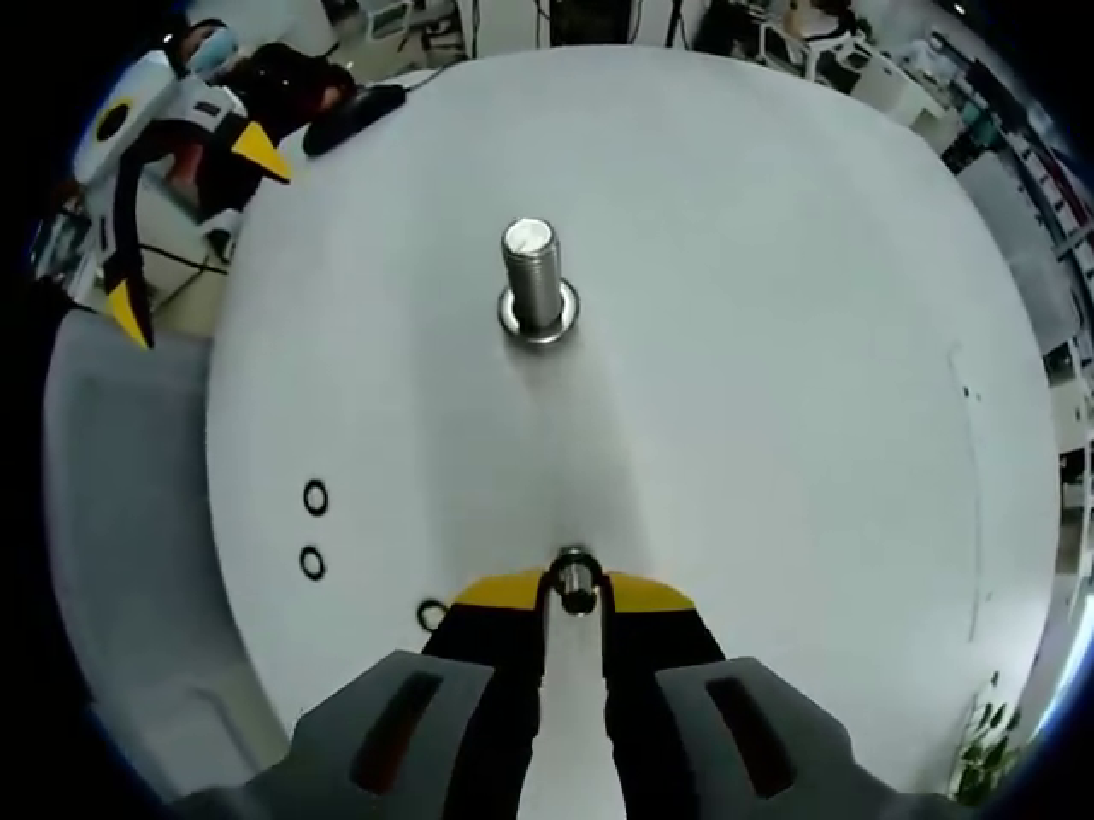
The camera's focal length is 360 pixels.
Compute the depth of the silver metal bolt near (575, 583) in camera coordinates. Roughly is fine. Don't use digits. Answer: One hundred nineteen millimetres.
